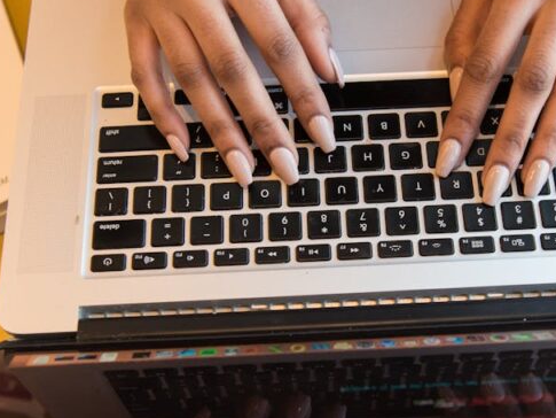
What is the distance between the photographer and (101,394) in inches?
18.4

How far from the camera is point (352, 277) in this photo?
0.49 m

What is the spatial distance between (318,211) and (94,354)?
0.17m

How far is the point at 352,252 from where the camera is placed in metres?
0.50

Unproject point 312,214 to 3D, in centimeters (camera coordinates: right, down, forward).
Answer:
(2, 0, 51)

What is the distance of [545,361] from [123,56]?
375mm

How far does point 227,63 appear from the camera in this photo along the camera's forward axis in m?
0.54

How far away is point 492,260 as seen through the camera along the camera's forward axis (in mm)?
484

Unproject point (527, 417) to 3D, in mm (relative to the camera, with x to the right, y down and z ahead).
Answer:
(143, 119, 417)

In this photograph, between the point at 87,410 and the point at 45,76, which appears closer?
the point at 87,410

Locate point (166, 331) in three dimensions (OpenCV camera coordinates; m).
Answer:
(-0.07, 0.08, 0.50)

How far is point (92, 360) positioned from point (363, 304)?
178 millimetres

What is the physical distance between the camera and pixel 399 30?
583mm

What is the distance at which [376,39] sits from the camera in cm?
58

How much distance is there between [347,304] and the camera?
50 centimetres

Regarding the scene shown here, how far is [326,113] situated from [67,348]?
23 centimetres

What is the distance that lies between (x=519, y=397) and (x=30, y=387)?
0.30 meters

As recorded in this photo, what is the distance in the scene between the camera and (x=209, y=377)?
0.47 m

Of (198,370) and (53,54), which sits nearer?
(198,370)

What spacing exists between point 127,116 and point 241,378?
0.22 meters

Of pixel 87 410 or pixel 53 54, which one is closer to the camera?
pixel 87 410
